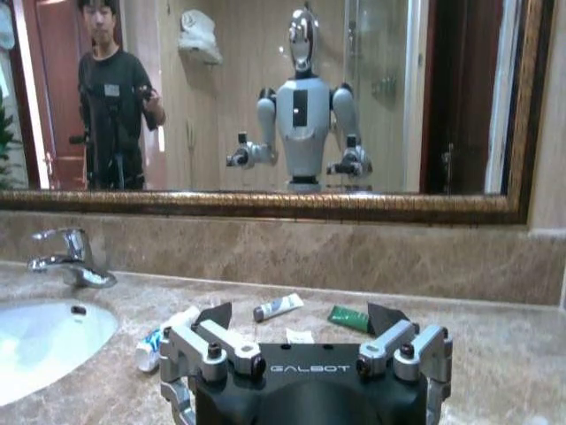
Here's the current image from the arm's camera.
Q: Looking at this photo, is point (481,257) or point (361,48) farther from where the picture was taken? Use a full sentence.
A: Of point (481,257) and point (361,48), the one sitting further away is point (361,48).
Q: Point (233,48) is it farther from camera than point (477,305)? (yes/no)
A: Yes
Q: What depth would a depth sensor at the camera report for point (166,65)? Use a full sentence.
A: In this image, the depth of point (166,65) is roughly 2.29 m.
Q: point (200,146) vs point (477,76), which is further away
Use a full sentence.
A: Seen from the camera, of point (200,146) and point (477,76) the further one is point (200,146).
